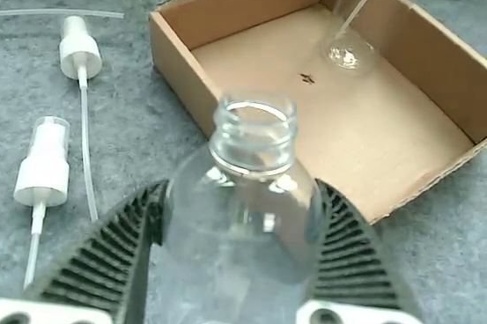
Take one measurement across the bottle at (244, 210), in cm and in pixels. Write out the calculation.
Physical size ~ 4.3 cm
Edge pixels: (165, 205), (322, 216)
Size in pixels = sqrt((322 - 165)**2 + (216 - 205)**2) = 157 px
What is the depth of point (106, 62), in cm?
25.7
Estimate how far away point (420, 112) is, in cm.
25.6
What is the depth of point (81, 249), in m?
0.091
